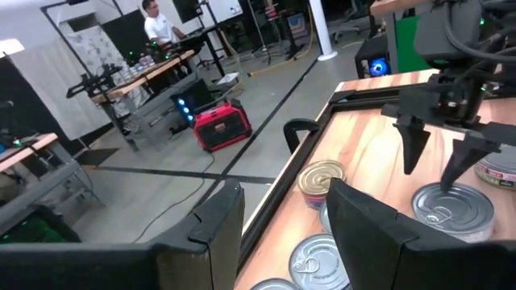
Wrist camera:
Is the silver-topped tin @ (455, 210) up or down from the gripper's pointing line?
It's down in the gripper's frame.
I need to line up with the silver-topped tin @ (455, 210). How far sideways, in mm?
233 mm to the right or so.
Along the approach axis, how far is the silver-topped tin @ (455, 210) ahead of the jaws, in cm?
Roughly 18.0 cm.
